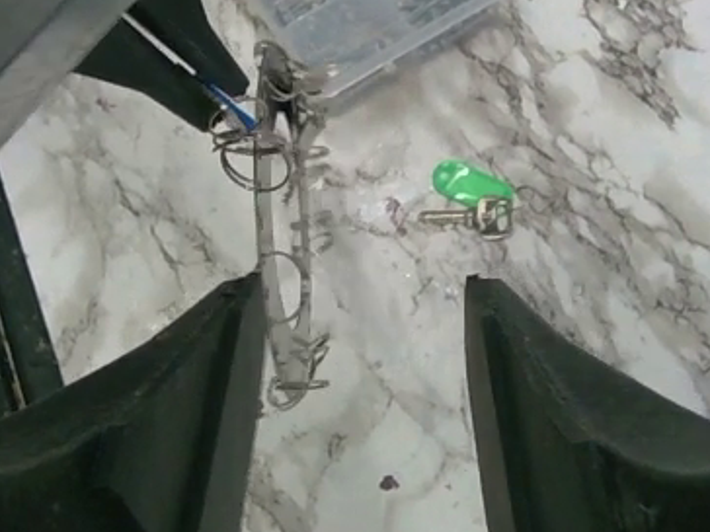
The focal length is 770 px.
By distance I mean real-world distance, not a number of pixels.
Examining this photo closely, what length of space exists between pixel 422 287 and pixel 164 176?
172mm

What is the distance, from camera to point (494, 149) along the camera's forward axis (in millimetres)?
446

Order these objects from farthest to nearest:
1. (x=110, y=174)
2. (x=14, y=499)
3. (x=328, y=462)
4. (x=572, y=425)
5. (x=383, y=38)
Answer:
1. (x=110, y=174)
2. (x=383, y=38)
3. (x=328, y=462)
4. (x=572, y=425)
5. (x=14, y=499)

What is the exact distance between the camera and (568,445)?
71mm

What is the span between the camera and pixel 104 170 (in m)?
0.48

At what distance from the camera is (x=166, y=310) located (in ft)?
1.46

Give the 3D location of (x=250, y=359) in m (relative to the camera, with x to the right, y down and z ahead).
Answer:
(-0.018, 0.016, 0.136)

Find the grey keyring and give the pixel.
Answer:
(279, 234)

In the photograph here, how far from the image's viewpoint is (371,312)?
0.43 metres

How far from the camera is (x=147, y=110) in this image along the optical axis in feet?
1.59

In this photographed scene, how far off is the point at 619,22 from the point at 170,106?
1.172ft

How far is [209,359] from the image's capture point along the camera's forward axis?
0.357 ft

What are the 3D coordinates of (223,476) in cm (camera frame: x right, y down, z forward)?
(-1.9, 3.1, 11.8)

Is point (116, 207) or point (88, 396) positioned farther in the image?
point (116, 207)

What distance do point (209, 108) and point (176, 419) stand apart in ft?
0.42

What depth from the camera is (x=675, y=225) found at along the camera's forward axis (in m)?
0.42

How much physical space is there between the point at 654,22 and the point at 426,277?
217mm

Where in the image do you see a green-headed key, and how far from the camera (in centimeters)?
[469, 190], 44.0 centimeters

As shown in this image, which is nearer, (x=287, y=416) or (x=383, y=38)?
(x=287, y=416)
